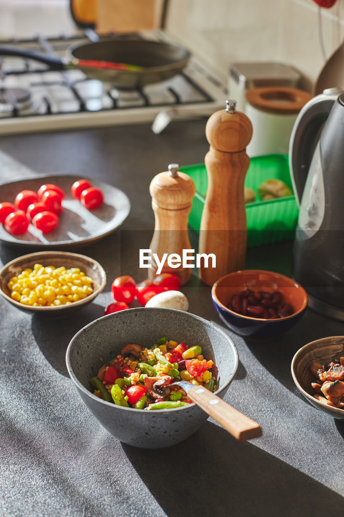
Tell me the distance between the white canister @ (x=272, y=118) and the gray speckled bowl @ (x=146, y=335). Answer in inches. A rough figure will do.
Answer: 17in or so.
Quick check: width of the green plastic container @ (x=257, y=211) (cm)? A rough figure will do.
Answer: That'd be about 16cm.
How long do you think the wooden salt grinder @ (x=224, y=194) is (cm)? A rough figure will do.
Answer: Looks like 21cm.
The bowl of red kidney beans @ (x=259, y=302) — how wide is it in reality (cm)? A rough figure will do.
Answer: That'd be about 10cm.
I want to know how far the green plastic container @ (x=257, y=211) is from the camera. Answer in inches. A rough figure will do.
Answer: Somewhere near 40in.
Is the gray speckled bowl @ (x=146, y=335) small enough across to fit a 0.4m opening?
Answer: yes
